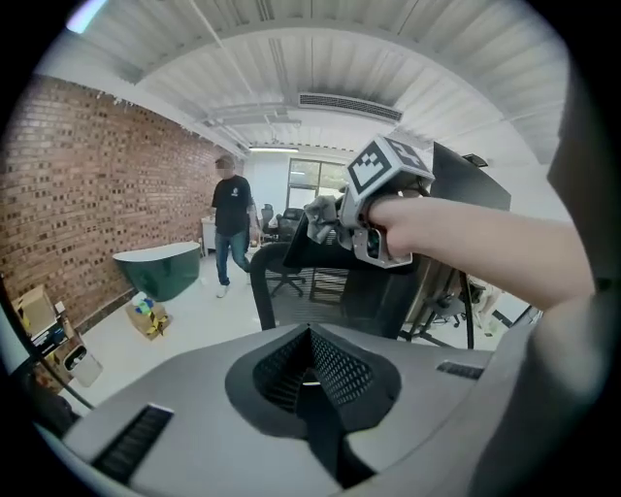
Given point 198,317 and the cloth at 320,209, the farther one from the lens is point 198,317.
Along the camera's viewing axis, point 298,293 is 1.2 ft out.
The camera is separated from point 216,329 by 3.9 ft.
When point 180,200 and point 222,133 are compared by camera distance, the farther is point 222,133.
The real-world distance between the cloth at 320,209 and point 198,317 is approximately 5.9 ft.
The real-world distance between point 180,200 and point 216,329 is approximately 7.2 ft.
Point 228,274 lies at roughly 7.3 ft from the camera.
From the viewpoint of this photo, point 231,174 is 4.4 ft away.
